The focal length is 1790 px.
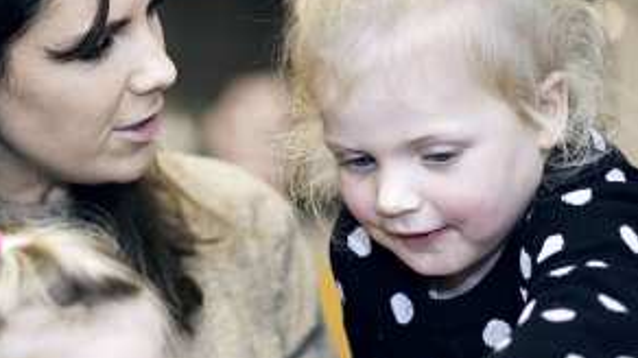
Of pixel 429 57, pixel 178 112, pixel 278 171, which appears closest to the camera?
pixel 429 57

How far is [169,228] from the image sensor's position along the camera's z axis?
183 centimetres

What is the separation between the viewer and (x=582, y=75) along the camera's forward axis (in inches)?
61.3

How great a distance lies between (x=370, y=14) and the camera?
1.46 metres

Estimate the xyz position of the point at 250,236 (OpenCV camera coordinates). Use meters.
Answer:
(-0.07, 0.06, 1.92)

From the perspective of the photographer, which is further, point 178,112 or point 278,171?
point 178,112

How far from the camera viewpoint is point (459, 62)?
1.43 metres

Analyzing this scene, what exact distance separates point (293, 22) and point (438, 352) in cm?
31

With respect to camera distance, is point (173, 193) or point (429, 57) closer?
point (429, 57)

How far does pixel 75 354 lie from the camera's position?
1.31 meters

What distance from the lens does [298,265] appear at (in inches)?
76.4

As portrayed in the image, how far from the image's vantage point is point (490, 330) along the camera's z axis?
1514mm

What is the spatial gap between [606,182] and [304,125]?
1.02 ft

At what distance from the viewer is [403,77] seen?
4.68 feet

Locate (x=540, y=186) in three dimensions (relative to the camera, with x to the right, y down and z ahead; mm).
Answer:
(181, 6, 1478)

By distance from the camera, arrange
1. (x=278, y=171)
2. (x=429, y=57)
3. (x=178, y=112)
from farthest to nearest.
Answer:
(x=178, y=112)
(x=278, y=171)
(x=429, y=57)

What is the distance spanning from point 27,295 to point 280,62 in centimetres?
43

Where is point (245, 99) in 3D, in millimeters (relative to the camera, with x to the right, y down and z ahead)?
(-187, -204, 4572)

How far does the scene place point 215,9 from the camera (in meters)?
4.87

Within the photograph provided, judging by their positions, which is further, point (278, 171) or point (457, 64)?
point (278, 171)

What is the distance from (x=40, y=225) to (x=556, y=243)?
1.53 feet

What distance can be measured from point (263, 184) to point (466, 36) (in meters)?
0.60

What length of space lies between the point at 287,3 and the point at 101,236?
28cm
